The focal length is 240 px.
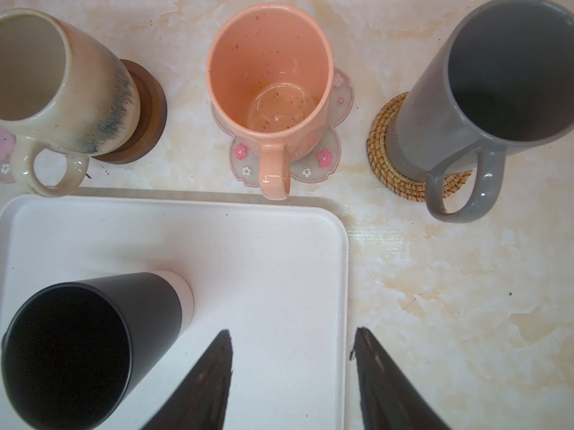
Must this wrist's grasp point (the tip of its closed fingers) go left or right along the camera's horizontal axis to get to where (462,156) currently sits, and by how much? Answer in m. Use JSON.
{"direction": "right", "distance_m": 0.115}

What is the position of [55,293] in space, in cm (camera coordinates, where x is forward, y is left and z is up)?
(16.8, 15.6, -4.9)

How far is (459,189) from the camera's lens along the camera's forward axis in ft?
0.782

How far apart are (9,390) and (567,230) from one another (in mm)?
457

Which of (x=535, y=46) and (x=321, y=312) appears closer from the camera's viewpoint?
(x=535, y=46)

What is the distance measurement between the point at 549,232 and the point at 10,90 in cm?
49.7

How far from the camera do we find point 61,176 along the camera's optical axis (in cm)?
27.9

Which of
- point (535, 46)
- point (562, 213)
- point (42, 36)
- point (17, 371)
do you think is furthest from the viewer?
point (562, 213)

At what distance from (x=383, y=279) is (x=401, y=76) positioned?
201 mm

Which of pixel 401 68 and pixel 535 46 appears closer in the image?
pixel 535 46

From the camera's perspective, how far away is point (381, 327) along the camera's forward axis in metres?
0.240

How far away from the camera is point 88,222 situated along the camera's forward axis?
0.270 meters

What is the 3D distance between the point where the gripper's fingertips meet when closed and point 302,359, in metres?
0.171

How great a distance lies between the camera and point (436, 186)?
20.2 centimetres

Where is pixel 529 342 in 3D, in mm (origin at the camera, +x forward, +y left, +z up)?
(227, -230, -113)

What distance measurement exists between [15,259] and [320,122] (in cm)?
35.7

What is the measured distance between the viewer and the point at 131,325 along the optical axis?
15.9cm

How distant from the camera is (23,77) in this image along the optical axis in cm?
20.8

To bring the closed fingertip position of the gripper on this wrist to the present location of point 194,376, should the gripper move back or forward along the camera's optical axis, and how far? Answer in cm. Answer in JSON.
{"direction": "back", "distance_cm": 2.5}

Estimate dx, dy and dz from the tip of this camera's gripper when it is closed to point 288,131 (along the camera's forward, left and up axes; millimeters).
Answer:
(63, 0, 99)

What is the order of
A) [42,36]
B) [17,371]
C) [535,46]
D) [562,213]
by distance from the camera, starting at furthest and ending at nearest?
1. [562,213]
2. [42,36]
3. [17,371]
4. [535,46]

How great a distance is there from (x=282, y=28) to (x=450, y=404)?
13.53 inches

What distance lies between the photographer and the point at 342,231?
0.235 meters

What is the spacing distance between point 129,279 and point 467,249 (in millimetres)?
307

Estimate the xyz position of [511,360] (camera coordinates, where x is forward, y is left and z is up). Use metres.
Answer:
(0.227, -0.212, -0.129)

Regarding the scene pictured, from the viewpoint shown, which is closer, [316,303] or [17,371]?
[17,371]

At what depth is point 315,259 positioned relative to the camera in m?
0.246
